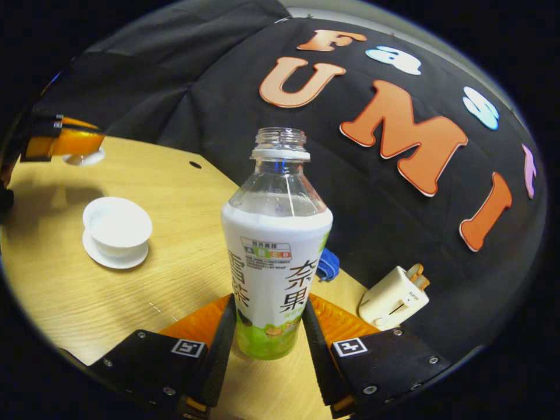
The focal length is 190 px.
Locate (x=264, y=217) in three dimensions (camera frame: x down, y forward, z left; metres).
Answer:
(0.004, 0.076, 0.006)

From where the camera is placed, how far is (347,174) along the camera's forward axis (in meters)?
0.49

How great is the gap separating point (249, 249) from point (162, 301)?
18.7cm

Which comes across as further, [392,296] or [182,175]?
[182,175]

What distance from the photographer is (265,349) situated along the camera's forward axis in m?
0.11

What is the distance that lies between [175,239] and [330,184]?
42.7 cm

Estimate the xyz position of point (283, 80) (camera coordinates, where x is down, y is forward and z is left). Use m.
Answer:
(-0.523, 0.515, -0.022)

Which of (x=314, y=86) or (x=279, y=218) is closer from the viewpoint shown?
(x=279, y=218)

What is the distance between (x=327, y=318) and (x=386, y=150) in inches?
19.54

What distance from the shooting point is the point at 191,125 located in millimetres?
646

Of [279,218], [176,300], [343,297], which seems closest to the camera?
[279,218]

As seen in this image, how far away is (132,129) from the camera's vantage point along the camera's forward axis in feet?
1.92

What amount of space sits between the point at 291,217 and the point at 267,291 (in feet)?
0.15

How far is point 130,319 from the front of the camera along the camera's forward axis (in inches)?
4.56

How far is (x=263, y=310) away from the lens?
9.3 centimetres

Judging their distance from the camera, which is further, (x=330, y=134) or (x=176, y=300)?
(x=330, y=134)

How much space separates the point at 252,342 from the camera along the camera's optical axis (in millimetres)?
109

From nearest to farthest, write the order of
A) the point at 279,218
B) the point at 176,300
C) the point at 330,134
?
1. the point at 279,218
2. the point at 176,300
3. the point at 330,134

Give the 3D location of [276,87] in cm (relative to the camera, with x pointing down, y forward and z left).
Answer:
(-49.6, 52.9, 0.4)

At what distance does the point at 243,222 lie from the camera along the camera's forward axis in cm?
7.6

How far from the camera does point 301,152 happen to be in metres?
0.09

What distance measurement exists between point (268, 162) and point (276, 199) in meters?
0.02

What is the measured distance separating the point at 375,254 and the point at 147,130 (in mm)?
1037
